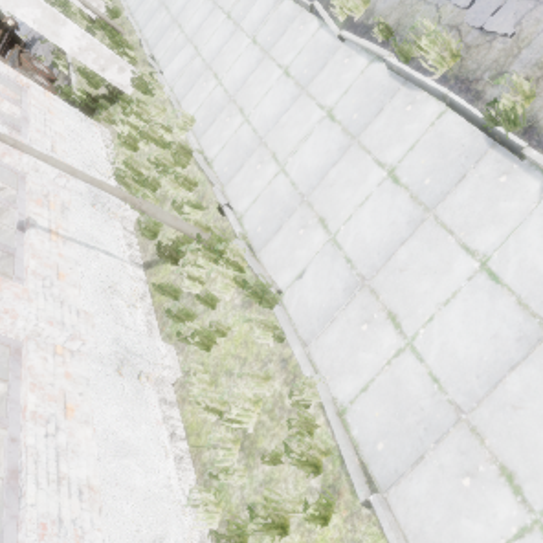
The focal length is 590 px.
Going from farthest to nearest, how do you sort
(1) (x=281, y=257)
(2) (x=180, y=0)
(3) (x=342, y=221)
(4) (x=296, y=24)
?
(2) (x=180, y=0) → (4) (x=296, y=24) → (1) (x=281, y=257) → (3) (x=342, y=221)

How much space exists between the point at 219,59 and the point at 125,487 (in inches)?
349

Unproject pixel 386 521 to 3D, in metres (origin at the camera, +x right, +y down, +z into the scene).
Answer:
(0.94, 2.02, 4.54)

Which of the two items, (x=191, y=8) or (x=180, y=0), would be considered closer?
(x=191, y=8)

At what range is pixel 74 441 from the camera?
6.26 meters

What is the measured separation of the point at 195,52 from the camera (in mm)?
13519

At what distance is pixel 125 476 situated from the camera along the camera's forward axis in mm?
6281

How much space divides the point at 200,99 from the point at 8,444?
7973 millimetres

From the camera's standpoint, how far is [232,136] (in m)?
10.3

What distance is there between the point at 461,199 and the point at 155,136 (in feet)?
27.0

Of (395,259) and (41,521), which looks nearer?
(41,521)

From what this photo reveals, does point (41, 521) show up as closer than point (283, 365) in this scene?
Yes

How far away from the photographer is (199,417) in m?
7.40

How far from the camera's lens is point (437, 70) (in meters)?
6.86

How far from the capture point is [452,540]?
13.7 feet

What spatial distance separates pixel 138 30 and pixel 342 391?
14.8 meters

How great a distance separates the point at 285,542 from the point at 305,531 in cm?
27

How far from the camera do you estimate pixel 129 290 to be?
31.4 ft

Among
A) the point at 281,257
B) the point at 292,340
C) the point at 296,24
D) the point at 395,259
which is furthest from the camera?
the point at 296,24

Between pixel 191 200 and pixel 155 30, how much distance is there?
29.1ft

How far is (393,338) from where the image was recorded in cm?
554

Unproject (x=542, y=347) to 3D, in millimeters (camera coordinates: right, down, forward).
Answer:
(2141, 601, 4297)

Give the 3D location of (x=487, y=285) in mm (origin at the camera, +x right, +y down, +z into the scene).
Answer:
(1933, 124, 4962)
